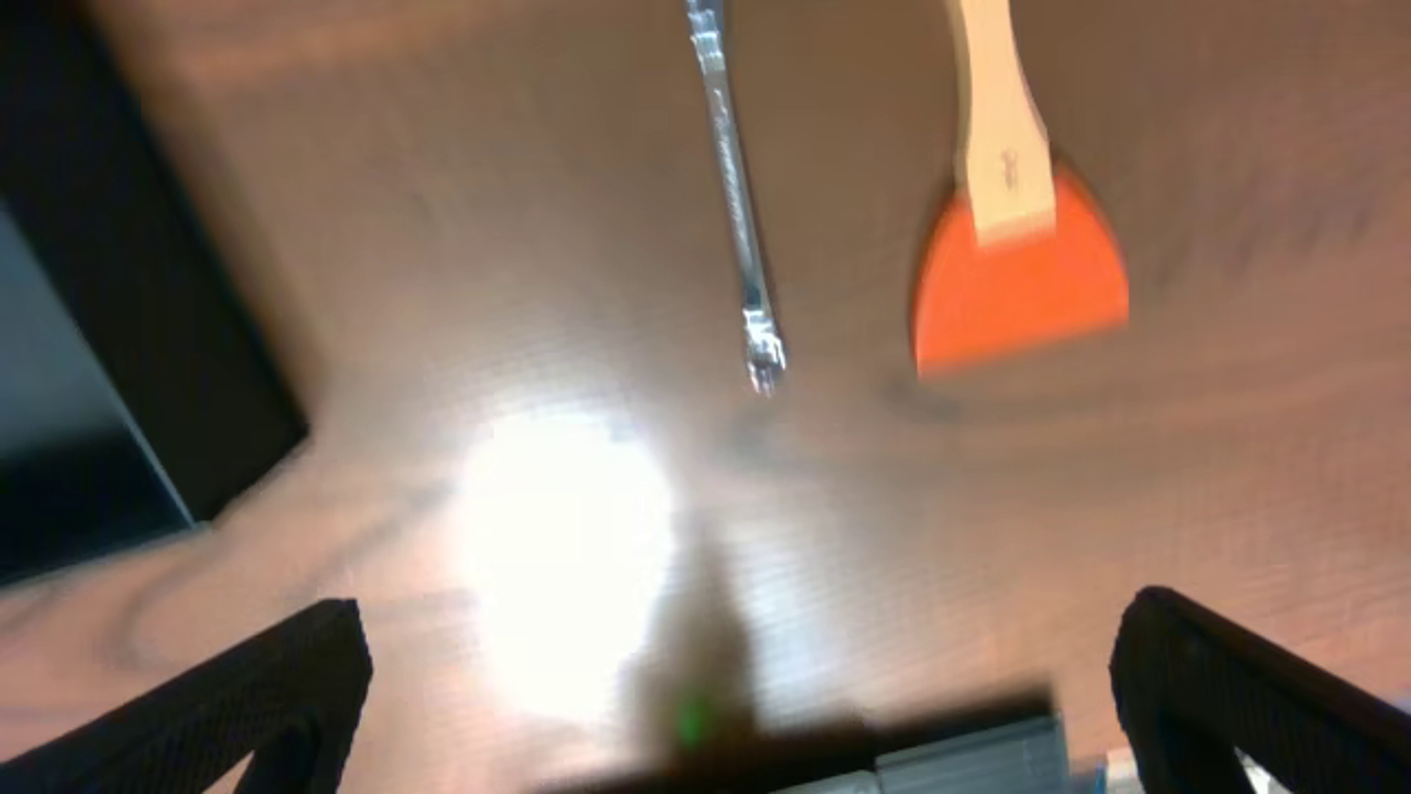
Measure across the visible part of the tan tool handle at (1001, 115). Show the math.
Actual size ≈ 2.8 cm
Edge pixels: (964, 123), (1035, 108)
Size in the image = √((1035 − 964)² + (123 − 108)²) = 73 px
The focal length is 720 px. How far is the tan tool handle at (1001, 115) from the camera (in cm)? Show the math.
Distance from the camera = focal length × actual size / size in the image = 720 × 2.8 / 73 = 27.6 cm
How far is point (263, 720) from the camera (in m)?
0.073
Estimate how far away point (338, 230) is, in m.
0.298
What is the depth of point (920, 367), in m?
0.322
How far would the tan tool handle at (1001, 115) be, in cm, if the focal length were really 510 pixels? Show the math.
Distance from the camera = focal length × actual size / size in the image = 510 × 2.8 / 73 = 19.6 cm
